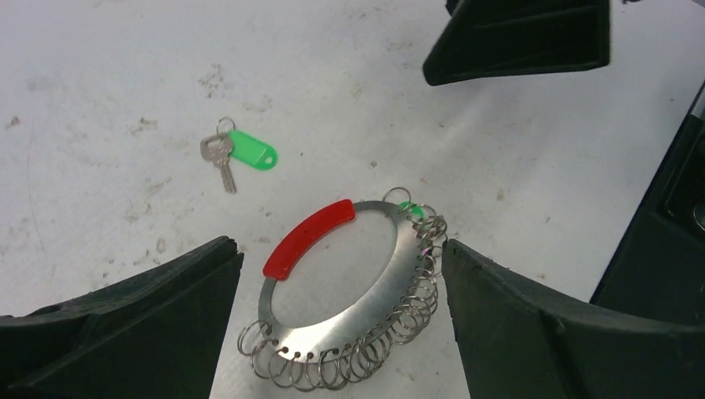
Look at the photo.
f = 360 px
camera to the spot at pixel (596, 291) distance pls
27.3 cm
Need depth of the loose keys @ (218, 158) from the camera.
28.0 cm
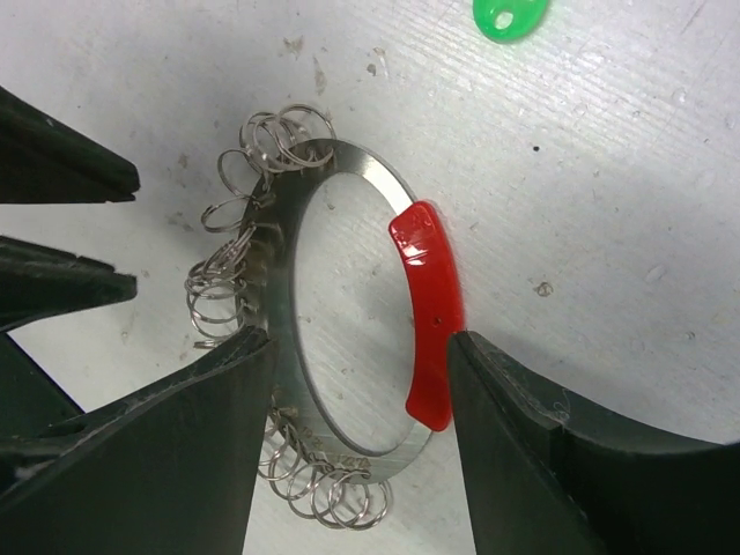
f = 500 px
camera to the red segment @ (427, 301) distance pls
17.7 cm
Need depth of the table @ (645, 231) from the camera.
14.9 cm
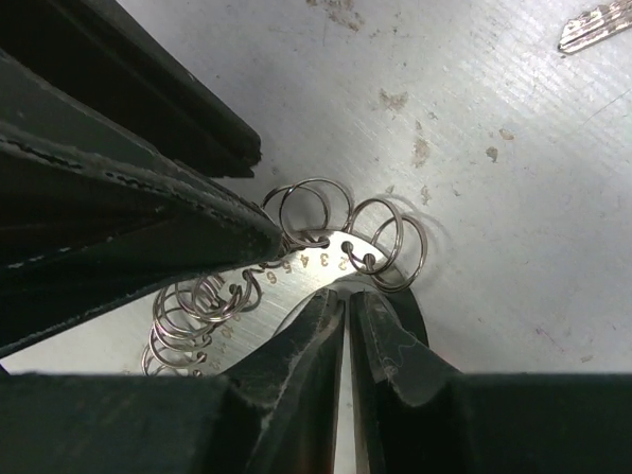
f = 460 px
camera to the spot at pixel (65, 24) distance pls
9.8 cm
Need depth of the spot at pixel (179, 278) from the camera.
11.8 cm
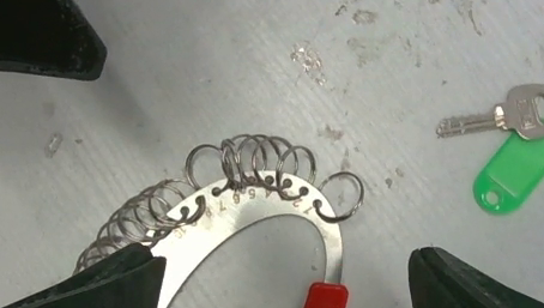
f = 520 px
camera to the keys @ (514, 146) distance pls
22.5 cm
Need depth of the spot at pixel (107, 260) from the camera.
12.7 cm
